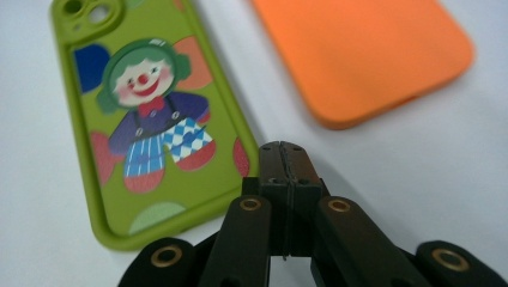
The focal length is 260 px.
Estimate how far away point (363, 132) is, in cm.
11.6
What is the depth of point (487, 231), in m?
0.098
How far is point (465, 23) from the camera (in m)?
0.125
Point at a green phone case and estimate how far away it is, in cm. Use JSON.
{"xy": [150, 120], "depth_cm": 12.2}
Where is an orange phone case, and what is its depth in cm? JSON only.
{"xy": [366, 54], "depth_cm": 11.5}
